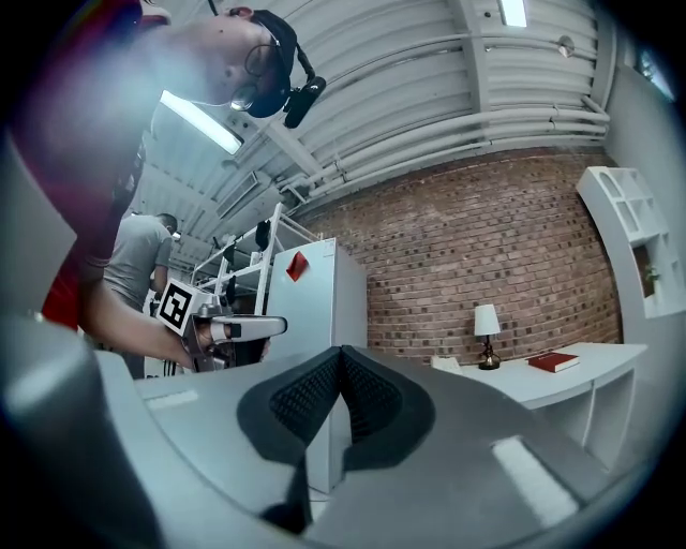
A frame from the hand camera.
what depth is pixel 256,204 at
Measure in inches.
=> 85.2 in
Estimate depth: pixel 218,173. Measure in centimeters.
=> 192.1 cm
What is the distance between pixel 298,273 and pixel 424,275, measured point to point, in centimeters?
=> 94.2 cm
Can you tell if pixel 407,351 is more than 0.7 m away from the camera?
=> yes
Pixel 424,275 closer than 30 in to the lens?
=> no
